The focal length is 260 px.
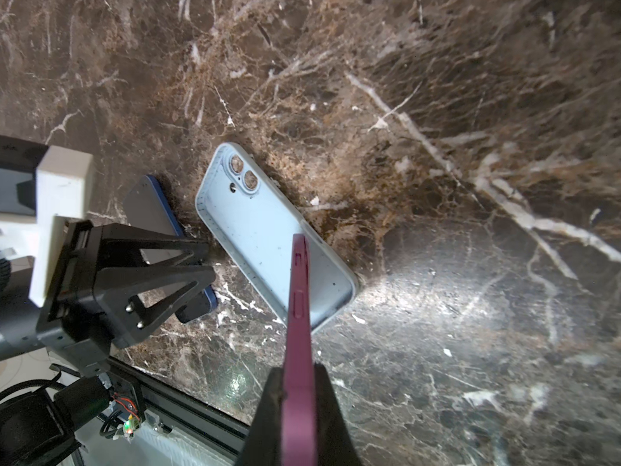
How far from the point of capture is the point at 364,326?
0.19 metres

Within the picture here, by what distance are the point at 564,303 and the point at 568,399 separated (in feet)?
0.17

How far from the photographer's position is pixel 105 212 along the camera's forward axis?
0.33m

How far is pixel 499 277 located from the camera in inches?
5.76

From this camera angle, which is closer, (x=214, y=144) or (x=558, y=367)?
(x=558, y=367)

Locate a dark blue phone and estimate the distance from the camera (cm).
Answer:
(152, 210), 26.0 cm

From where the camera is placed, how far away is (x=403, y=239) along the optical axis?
0.16m

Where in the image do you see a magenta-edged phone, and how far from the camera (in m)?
[299,307], 0.095 m

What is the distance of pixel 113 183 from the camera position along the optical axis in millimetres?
302

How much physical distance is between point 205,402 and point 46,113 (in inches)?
16.54

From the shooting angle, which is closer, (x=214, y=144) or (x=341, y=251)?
(x=341, y=251)

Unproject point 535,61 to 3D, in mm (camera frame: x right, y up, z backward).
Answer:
(101, 72, -121)

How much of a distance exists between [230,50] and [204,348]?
0.27 meters

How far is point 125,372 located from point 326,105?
1.556ft

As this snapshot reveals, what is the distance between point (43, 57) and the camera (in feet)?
1.03

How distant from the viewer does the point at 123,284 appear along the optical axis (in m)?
0.17

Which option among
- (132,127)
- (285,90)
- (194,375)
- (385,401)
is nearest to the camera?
(285,90)

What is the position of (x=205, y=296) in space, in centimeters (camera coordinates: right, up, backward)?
(-10.4, -5.9, -25.4)

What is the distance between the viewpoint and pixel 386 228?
0.549 feet
